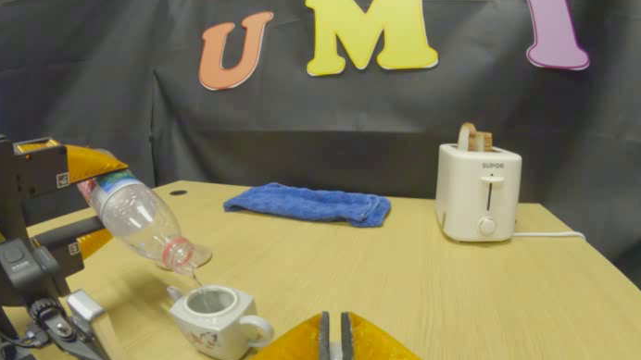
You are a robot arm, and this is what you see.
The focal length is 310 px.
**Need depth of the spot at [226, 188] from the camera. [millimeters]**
Roughly 978 mm from the viewpoint.

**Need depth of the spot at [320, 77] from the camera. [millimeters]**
Roughly 825 mm from the viewpoint.

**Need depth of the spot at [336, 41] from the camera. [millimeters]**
Roughly 779 mm from the viewpoint.

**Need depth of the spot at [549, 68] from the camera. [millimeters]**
Roughly 505 mm from the viewpoint.

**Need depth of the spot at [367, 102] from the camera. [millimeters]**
Roughly 770 mm from the viewpoint.

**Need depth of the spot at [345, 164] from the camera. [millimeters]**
Roughly 839 mm from the viewpoint.

